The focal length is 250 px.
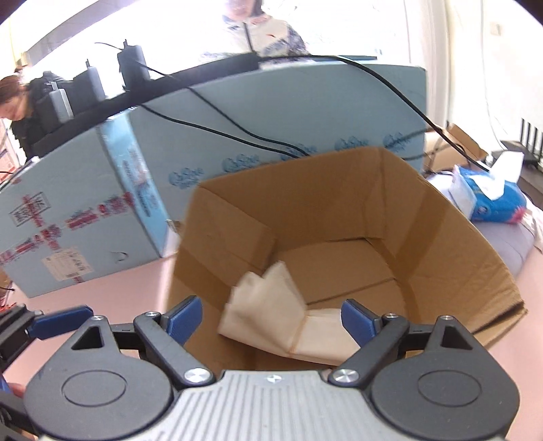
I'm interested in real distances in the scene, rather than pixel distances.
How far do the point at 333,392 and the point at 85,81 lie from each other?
44.7 cm

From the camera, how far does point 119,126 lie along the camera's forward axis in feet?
1.080

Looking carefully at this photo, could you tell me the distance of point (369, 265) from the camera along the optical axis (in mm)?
364

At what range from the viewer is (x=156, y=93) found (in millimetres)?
286

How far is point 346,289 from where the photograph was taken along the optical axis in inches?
13.50

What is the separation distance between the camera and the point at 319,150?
1.203 feet

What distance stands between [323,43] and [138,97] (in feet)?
5.510

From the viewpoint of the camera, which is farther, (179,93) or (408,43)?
(408,43)

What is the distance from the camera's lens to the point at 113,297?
40.6 centimetres

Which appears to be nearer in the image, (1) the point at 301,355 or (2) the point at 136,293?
(1) the point at 301,355

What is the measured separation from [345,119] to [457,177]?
25.5 cm

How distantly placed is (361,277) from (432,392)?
0.323m

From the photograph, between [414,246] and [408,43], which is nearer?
[414,246]

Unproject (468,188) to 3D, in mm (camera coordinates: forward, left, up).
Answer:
(339, -343, 92)

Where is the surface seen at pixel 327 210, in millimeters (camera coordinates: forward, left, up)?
(394, -86, 48)

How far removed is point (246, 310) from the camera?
0.235 metres

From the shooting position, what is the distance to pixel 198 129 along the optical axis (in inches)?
12.72

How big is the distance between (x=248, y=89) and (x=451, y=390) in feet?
1.174

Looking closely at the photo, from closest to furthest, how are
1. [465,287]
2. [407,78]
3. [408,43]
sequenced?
[465,287] < [407,78] < [408,43]

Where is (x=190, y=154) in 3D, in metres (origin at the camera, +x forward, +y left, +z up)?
(0.347, 0.121, 0.127)

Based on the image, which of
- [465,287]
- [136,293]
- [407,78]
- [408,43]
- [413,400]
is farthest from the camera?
[408,43]

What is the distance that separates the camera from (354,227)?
15.71 inches

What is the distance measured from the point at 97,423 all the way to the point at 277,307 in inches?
8.88
